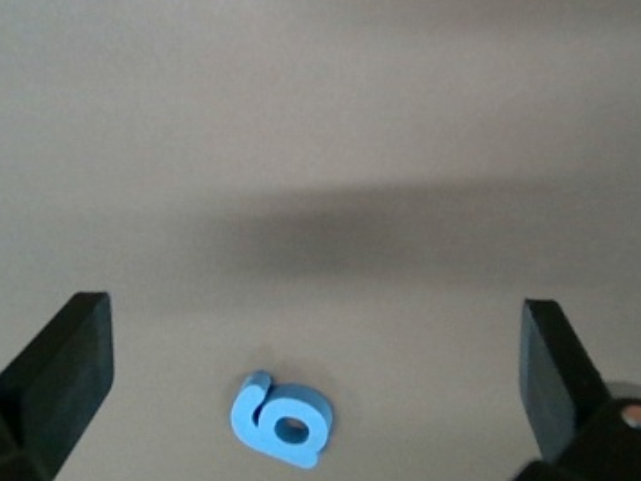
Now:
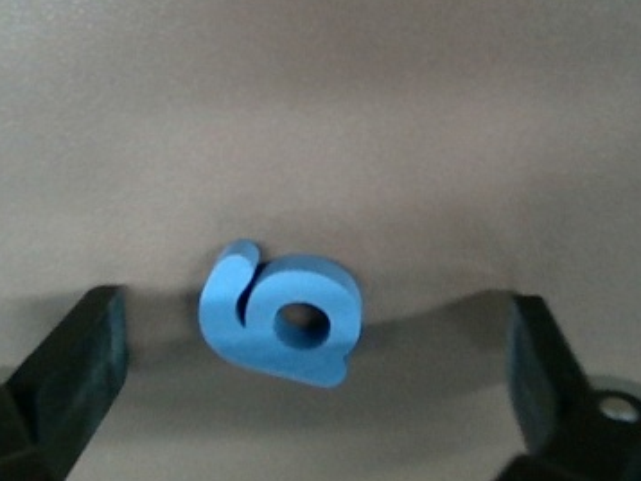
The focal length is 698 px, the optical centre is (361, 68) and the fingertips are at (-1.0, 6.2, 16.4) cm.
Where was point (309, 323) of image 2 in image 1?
[297, 428]
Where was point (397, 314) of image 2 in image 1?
[354, 435]
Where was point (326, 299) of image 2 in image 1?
[308, 418]
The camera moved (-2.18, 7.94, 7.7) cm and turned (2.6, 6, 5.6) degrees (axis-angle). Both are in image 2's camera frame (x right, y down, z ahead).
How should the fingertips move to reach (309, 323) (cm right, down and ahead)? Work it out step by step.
Match in image 1: (297, 428)
Lens distortion: small
With the camera's turn undone = (297, 428) rotated by (-2.6, -6, -5.6) degrees = (259, 482)
Parallax in y = 482 − 323 = 159 px
Pixels from centre = 482 − 68 = 414 px
Depth = (focal length × move down − pixels from centre × move ahead) / parallax = (698 × 7.94 − 414 × 7.7) / 159 = (5542.12 − 3187.8) / 159 = 2354.32 / 159 = 14.8 cm
Right of the camera = (x − centre x) × depth / focal length = (309 − 361) × 14.8 / 698 = -1.1 cm
Down from the camera = (y − centre y) × depth / focal length = (323 − 68) × 14.8 / 698 = 5.4 cm
Offset = (right, down, depth) − fingertips = (-1.1, 5.4, 14.8) − (-1.0, 6.2, 16.4) = (-0.1, -0.8, -1.6) cm
Would closing now pinch that exact spot? yes
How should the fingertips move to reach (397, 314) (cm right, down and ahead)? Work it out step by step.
Match in image 1: (354, 435)
Lens distortion: small
With the camera's turn undone = (354, 435) rotated by (-2.6, -6, -5.6) degrees = (318, 480)
Parallax in y = 480 − 314 = 166 px
Pixels from centre = 480 − 68 = 412 px
Depth = (focal length × move down − pixels from centre × move ahead) / parallax = (698 × 7.94 − 412 × 7.7) / 166 = (5542.12 − 3172.4) / 166 = 2369.72 / 166 = 14.3 cm
Right of the camera = (x − centre x) × depth / focal length = (397 − 361) × 14.3 / 698 = 0.7 cm
Down from the camera = (y − centre y) × depth / focal length = (314 − 68) × 14.3 / 698 = 5.0 cm
Offset = (right, down, depth) − fingertips = (0.7, 5.0, 14.3) − (-1.0, 6.2, 16.4) = (1.7, -1.2, -2.1) cm
Would closing now pinch that exact spot? maybe
